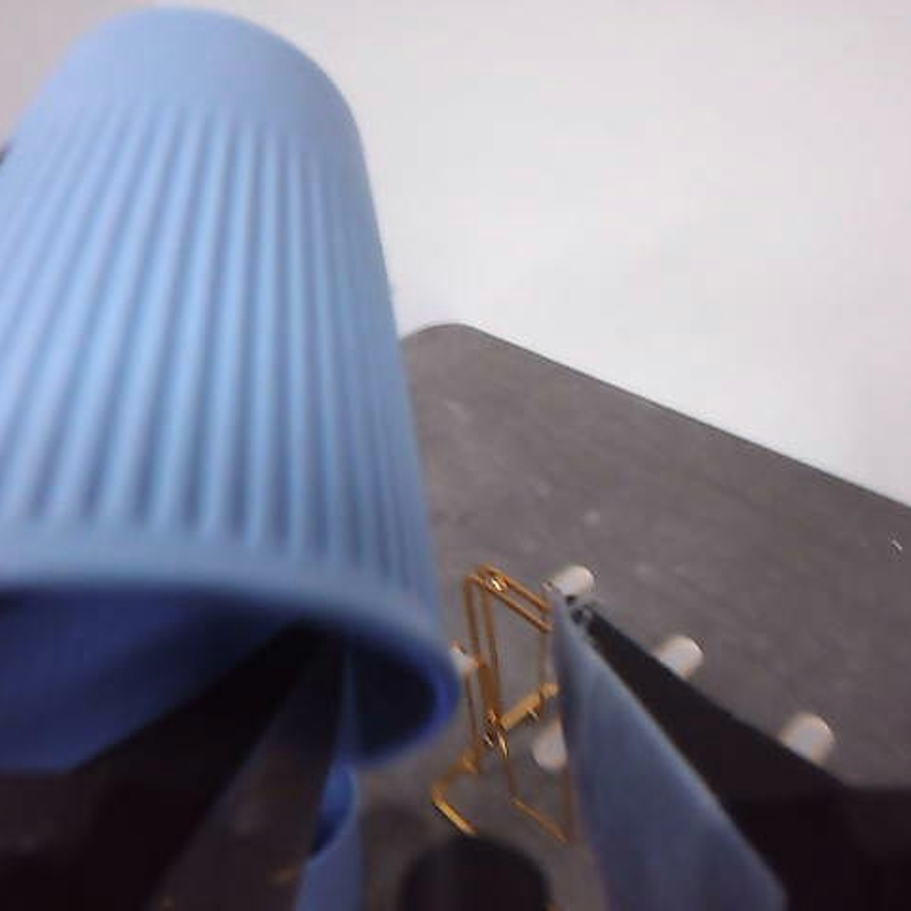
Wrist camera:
Prompt: Align with the blue ribbed cup at <133, 460>: left or right?
a) left
b) right
Response: a) left

Prompt: From the hand camera, give the blue ribbed cup at <133, 460>'s vertical offset from the gripper centerline.
a) down: 0.042m
b) up: 0.042m
Response: b) up: 0.042m

